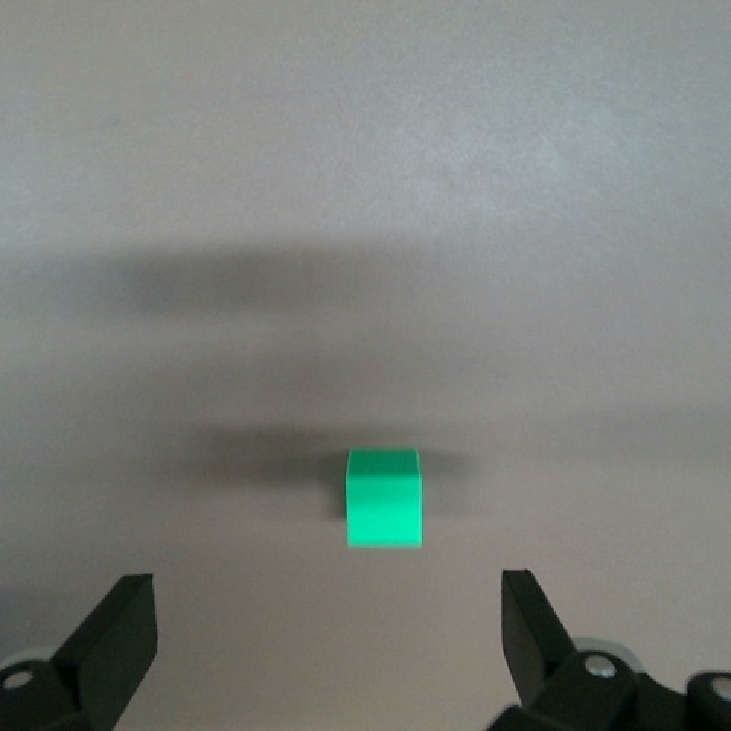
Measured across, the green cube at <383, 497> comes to 3.5 cm.
